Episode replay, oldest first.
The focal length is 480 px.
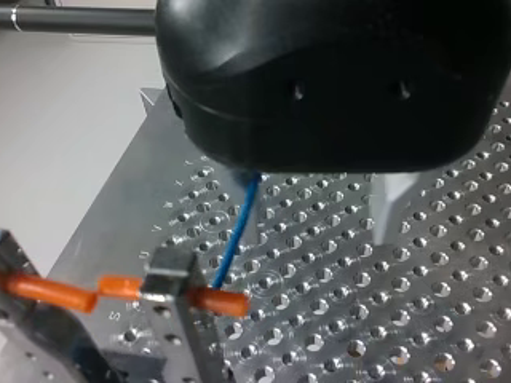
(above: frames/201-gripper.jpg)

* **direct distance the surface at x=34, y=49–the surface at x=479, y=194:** 1.97 m.
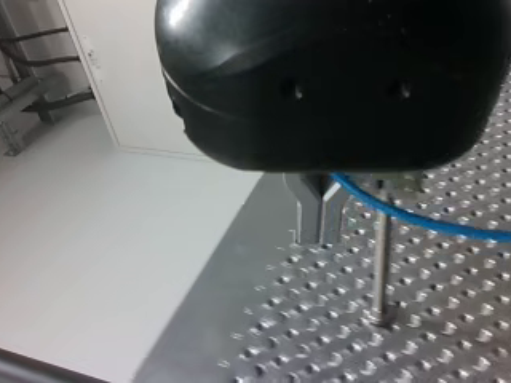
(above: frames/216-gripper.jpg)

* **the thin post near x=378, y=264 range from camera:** 0.27 m.
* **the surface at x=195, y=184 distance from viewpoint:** 1.59 m.
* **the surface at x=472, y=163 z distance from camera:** 0.41 m.
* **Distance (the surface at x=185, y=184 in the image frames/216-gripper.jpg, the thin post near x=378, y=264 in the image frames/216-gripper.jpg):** 1.35 m.
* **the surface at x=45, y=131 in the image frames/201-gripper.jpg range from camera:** 1.55 m.
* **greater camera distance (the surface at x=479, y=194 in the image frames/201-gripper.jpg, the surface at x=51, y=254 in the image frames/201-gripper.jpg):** The surface at x=51, y=254 in the image frames/201-gripper.jpg.
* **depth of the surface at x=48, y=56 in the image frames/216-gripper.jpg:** 1.89 m.
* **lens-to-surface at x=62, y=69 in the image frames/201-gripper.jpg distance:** 1.79 m.
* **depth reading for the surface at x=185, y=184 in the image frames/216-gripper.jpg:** 1.59 m.
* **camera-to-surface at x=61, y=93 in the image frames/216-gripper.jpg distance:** 2.00 m.
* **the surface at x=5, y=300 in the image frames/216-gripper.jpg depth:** 1.33 m.
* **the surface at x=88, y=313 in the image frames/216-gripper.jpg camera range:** 1.25 m.
